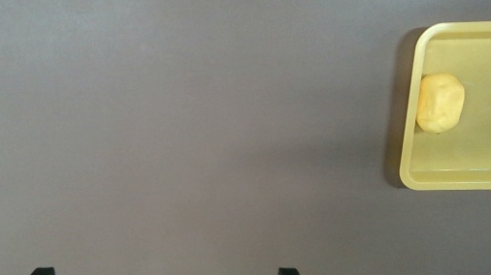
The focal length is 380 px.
[request] Sanity check: how long is the pale yellow potato really, in inches?
[reply] 3.7
